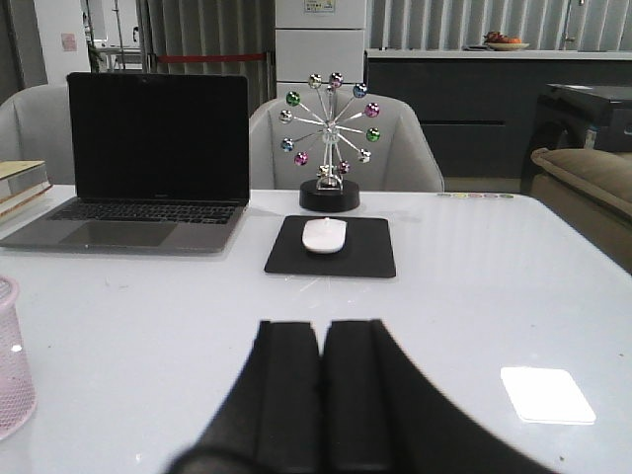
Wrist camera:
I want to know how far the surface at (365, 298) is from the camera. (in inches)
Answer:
21.2 inches
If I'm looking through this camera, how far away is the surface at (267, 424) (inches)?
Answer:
3.2 inches
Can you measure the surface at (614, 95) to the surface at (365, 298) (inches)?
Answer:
63.7 inches
